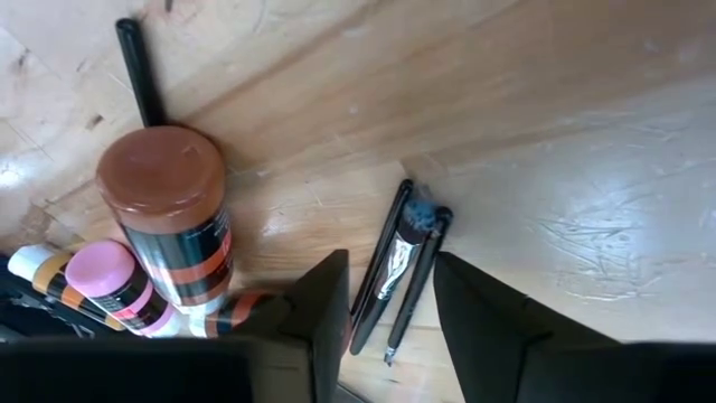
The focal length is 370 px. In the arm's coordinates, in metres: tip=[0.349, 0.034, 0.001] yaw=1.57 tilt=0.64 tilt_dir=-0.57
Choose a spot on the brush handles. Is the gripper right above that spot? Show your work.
Brush handles: pixel (380, 284)
Where the gripper would land: (397, 253)
Gap right in the image ≈ -0.004 m
Gap up in the image ≈ -0.023 m
Image right, in the arm's axes = (cos(yaw), sin(yaw)) = (cos(1.57), sin(1.57)) = (0.001, 1.000)
Image up, in the arm's axes = (-sin(yaw), cos(yaw)) = (-1.000, 0.001)
Move = gap right × image right + gap up × image up = -0.004 × (0.001, 1.000) + (-0.023) × (-1.000, 0.001) = (0.023, -0.004) m
New position = tip + move = (0.349, 0.034) + (0.023, -0.004) = (0.372, 0.030) m
Length of the move = √(0.023² + (-0.004)²) = 0.023 m
Lined up (within 0.02 m)? 0.023 ≥ 0.02, so no
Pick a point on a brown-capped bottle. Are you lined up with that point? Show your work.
Brown-capped bottle: pixel (168, 213)
Where the gripper would land: (397, 253)
Gap right in the image ≈ -0.061 m
Gap up in the image ≈ 0.018 m
Image right, in the arm's axes = (cos(yaw), sin(yaw)) = (cos(1.57), sin(1.57)) = (0.001, 1.000)
Image up, in the arm's axes = (-sin(yaw), cos(yaw)) = (-1.000, 0.001)
Move = gap right × image right + gap up × image up = -0.061 × (0.001, 1.000) + 0.018 × (-1.000, 0.001) = (-0.018, -0.061) m
New position = tip + move = (0.349, 0.034) + (-0.018, -0.061) = (0.331, -0.027) m
Length of the move = √((-0.018)² + (-0.061)²) = 0.064 m
Lined up (within 0.02 m)? 0.064 ≥ 0.02, so no
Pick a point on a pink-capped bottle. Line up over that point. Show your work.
Pink-capped bottle: pixel (106, 279)
Where the gripper would land: (397, 253)
Gap right in the image ≈ -0.166 m
Gap up in the image ≈ -0.099 m
Image right, in the arm's axes = (cos(yaw), sin(yaw)) = (cos(1.57), sin(1.57)) = (0.001, 1.000)
Image up, in the arm's axes = (-sin(yaw), cos(yaw)) = (-1.000, 0.001)
Move = gap right × image right + gap up × image up = -0.166 × (0.001, 1.000) + (-0.099) × (-1.000, 0.001) = (0.099, -0.166) m
New position = tip + move = (0.349, 0.034) + (0.099, -0.166) = (0.448, -0.132) m
Length of the move = √(0.099² + (-0.166)²) = 0.193 m
Lined up before the move (within 0.02 m)? 0.193 ≥ 0.02, so no
